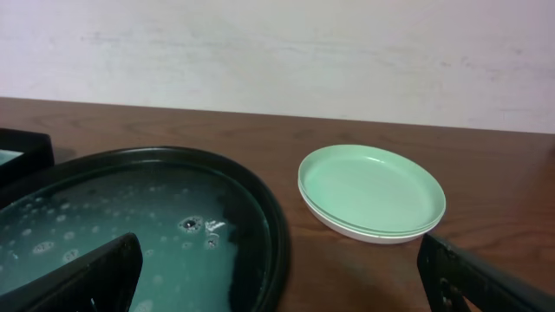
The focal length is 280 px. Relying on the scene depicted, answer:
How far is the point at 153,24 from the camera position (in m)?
0.538

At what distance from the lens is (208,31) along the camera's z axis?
53.8 centimetres

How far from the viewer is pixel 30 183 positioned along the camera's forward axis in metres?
0.358

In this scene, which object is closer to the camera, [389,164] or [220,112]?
[389,164]

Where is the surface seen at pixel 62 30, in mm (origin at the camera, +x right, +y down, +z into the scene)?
(-426, -249, 557)

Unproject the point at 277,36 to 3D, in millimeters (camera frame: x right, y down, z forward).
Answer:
(4, -226, 537)

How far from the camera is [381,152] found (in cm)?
43.6

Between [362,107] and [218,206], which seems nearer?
[218,206]

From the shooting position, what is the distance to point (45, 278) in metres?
0.064

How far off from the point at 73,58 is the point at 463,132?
2.718 feet

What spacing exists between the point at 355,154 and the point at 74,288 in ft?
1.362

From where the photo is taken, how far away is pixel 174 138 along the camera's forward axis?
0.510 meters

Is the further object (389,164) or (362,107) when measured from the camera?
(362,107)

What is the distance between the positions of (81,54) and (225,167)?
436 millimetres

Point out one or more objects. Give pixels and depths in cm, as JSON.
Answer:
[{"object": "plates", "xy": [371, 191], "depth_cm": 38.3}, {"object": "tray", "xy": [271, 217], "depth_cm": 32.4}]

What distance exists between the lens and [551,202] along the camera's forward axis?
1.279ft

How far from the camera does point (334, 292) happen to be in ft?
0.857

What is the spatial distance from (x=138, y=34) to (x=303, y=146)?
1.284 ft
